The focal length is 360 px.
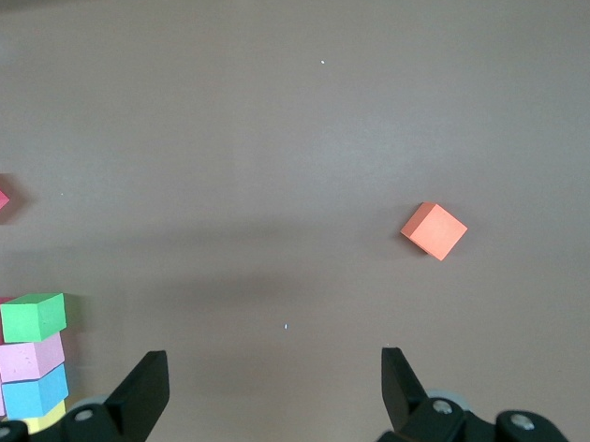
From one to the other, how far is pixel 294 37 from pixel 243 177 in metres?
0.230

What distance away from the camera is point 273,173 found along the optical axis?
58.3cm

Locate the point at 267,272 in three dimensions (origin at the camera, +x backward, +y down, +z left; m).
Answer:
(-0.599, 0.086, 0.046)

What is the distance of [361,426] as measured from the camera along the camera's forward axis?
24.34 inches

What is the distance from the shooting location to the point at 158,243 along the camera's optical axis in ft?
1.976

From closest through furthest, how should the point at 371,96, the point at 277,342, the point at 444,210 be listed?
the point at 444,210 < the point at 371,96 < the point at 277,342

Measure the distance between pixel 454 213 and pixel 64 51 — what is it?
0.676m

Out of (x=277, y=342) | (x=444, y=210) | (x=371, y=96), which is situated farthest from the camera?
(x=277, y=342)

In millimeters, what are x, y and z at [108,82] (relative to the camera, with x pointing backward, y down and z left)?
(-581, -222, 300)

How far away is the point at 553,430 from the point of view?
0.092m

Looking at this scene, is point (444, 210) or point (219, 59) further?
point (219, 59)

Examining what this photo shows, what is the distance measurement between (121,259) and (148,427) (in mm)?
537

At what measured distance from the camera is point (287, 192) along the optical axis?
0.585m

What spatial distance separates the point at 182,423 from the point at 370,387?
1.099 ft

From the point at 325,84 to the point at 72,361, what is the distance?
63.7cm

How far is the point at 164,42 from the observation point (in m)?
0.571

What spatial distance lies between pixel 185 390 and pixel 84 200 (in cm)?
36.4

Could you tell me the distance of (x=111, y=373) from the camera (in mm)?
628

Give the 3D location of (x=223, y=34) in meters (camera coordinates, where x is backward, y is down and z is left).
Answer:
(-0.565, -0.292, 0.112)

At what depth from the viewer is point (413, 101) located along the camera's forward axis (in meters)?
0.563

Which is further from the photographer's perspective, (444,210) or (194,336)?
(194,336)

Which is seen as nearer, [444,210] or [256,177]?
[444,210]

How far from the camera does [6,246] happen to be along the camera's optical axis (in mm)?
615
